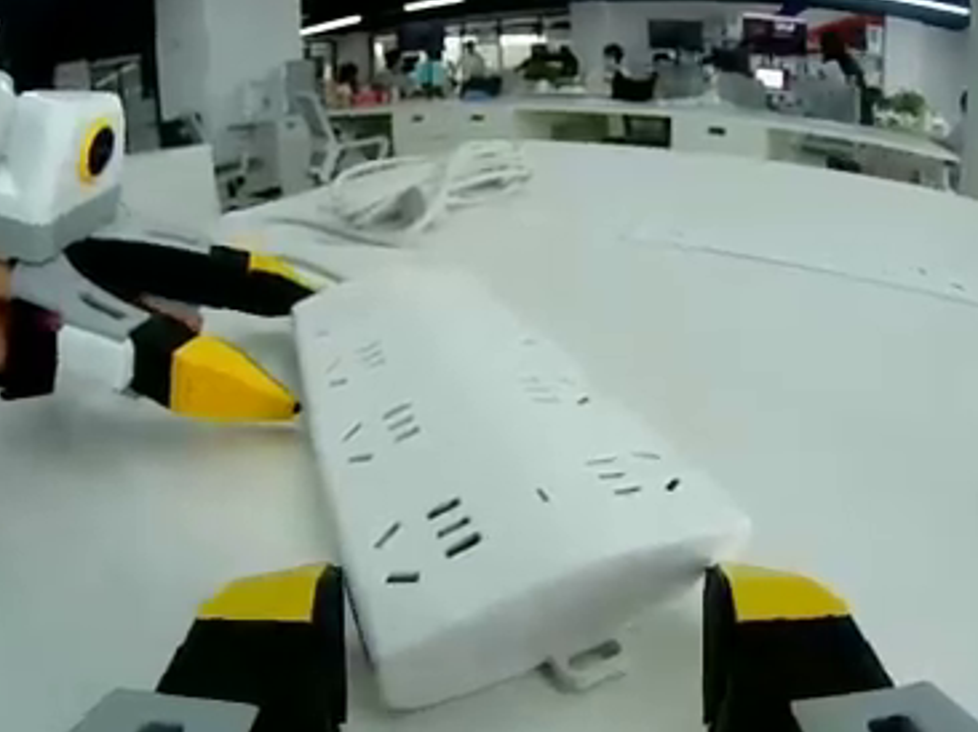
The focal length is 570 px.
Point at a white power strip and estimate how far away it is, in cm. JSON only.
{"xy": [514, 516], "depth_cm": 12.3}
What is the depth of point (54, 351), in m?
0.165
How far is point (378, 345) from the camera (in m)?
0.201
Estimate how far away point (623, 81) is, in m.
2.876
